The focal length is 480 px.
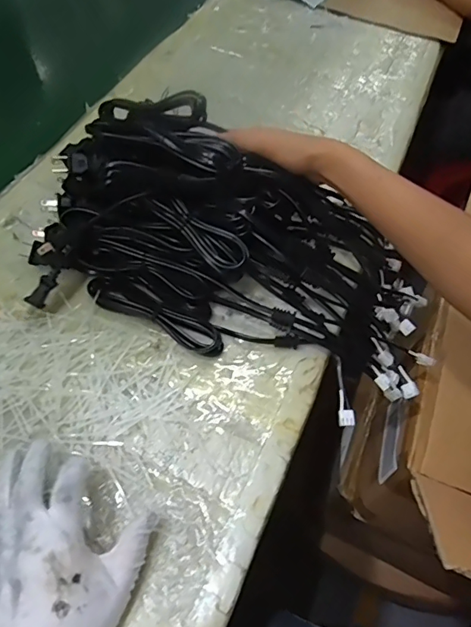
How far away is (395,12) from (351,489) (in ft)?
2.863

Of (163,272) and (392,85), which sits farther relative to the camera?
(392,85)

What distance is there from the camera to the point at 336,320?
1.577 ft

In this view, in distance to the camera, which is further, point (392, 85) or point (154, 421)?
point (392, 85)

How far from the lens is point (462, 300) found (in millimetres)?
400

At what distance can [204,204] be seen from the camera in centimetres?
46.2

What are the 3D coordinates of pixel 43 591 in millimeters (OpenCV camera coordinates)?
(-123, 178, 304)

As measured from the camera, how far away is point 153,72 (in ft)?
2.355

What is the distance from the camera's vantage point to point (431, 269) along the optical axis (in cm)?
41.6

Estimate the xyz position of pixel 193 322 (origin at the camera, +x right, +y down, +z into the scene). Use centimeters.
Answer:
(-4.1, 0.9, 46.3)

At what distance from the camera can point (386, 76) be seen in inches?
30.51

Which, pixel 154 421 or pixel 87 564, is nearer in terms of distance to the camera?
pixel 87 564

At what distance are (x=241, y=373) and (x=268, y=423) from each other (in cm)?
5.6

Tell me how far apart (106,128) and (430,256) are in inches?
12.47

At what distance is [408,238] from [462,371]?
0.211 m

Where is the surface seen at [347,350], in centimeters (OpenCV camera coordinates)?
(11.1, 3.7, 47.3)

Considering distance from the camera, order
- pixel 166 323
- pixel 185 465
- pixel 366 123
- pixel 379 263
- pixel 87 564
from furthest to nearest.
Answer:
pixel 366 123
pixel 379 263
pixel 166 323
pixel 185 465
pixel 87 564

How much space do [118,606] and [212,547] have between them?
0.259 feet

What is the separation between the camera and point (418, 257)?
42.3 centimetres

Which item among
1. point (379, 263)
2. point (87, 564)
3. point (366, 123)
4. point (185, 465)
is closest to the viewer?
point (87, 564)

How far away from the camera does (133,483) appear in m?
0.392

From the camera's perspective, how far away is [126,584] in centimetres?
33.0

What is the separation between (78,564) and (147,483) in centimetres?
8.8
